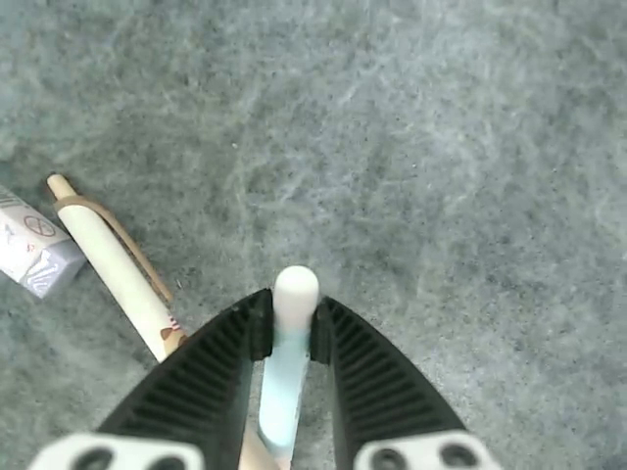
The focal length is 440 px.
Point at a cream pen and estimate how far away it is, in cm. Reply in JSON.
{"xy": [113, 258], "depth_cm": 14.0}
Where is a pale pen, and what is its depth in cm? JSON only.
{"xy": [295, 284], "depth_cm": 12.6}
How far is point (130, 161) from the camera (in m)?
0.148
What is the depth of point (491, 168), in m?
0.150
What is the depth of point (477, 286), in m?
0.158
